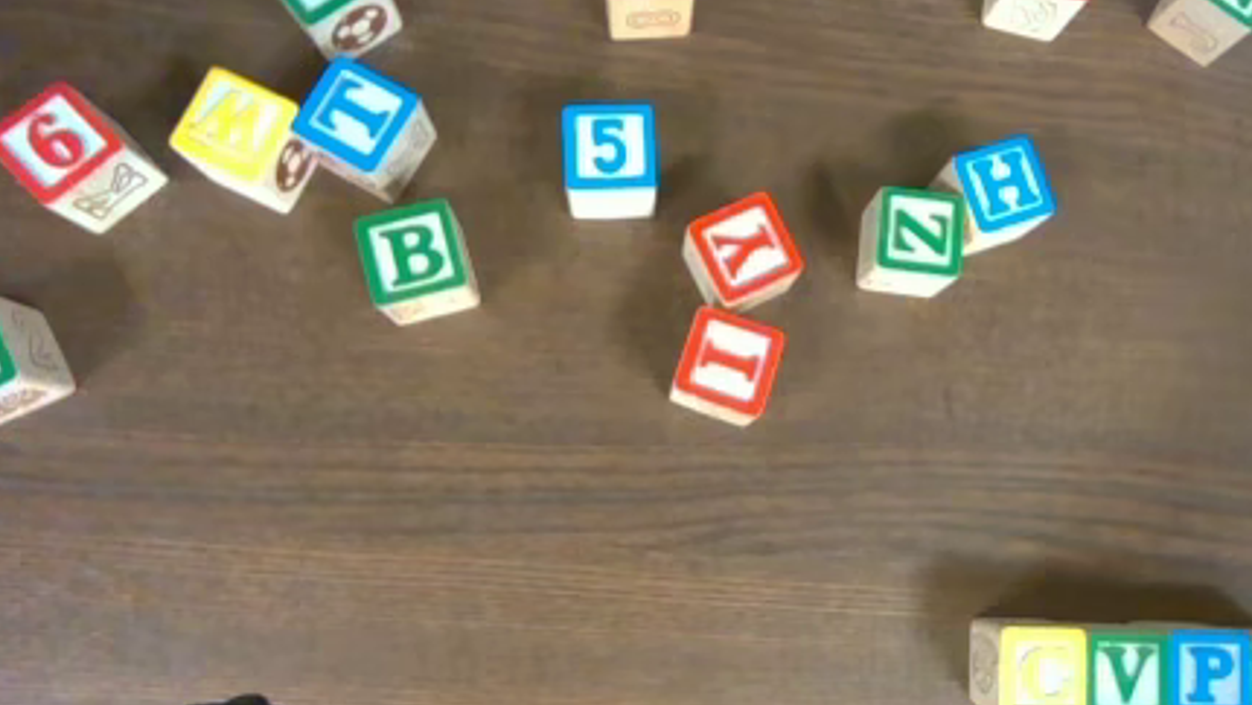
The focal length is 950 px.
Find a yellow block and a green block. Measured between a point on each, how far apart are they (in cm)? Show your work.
Yellow block: at (237, 117), depth ≈ 30.0 cm
Green block: at (1131, 656), depth ≈ 31.9 cm
Difference in the image plane ≈ 34.2 cm
Depth difference = 31.9 - 30.0 = 1.9 cm
Total distance = √(difference in the image plane² + depth difference²) = √(34.2² + 1.9²) = 34.3 cm
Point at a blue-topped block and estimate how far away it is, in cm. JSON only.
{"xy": [1215, 654], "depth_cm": 32.3}
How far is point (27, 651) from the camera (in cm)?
30.1
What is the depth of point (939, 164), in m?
0.36
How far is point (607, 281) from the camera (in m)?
0.34
